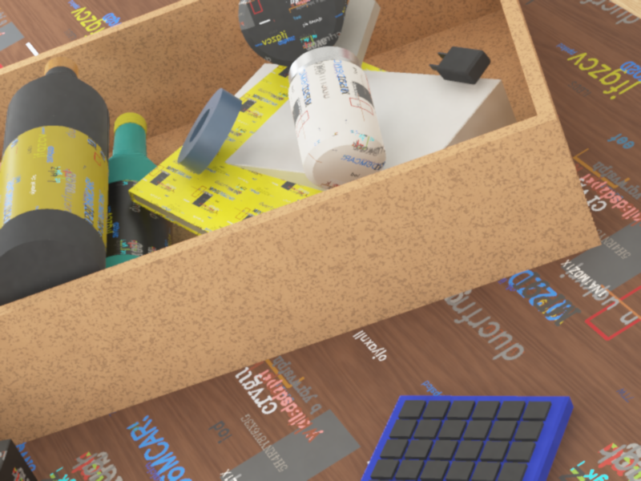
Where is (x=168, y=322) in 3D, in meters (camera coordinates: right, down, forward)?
(-0.115, 0.062, 1.410)

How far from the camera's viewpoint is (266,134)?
1548 mm

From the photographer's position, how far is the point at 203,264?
1.38 m

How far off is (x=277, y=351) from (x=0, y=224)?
235 mm

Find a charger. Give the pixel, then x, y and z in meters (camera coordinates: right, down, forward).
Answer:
(462, 65), at (0.114, -0.140, 1.483)

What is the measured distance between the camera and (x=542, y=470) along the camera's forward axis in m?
1.22

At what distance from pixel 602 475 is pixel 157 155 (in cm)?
66.7

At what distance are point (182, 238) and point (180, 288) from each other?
221 mm

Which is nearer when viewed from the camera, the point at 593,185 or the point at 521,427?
the point at 521,427

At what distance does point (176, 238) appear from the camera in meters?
1.61

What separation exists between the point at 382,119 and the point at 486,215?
0.17 metres

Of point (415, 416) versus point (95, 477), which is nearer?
point (415, 416)

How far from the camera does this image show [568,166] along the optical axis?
1.35m

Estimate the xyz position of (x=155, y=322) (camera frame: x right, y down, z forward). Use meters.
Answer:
(-0.126, 0.062, 1.409)

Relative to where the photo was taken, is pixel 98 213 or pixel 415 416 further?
pixel 98 213

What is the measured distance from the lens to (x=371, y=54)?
173.4cm

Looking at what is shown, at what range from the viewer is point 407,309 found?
4.655 ft

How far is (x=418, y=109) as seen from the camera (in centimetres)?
149.2
